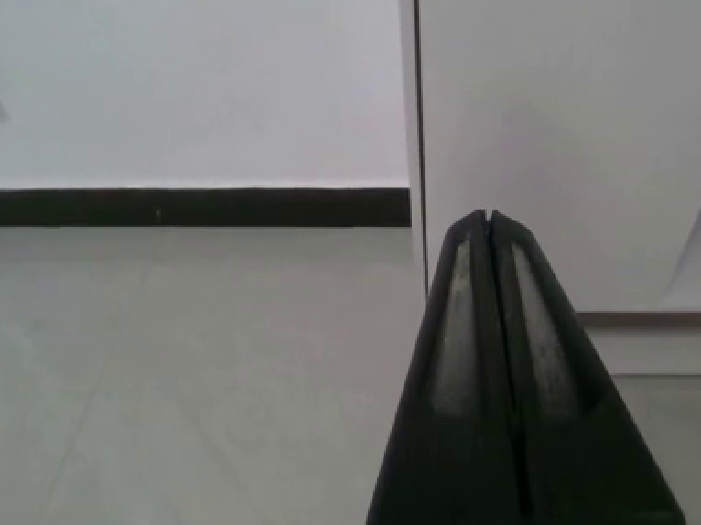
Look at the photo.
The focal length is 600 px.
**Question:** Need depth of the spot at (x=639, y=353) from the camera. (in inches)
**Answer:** 27.5 in

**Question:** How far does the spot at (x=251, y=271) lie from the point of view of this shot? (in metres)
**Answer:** 0.845 m

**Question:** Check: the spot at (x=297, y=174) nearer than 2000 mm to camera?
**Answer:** Yes

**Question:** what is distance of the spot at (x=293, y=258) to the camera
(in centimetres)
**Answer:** 85.1 cm

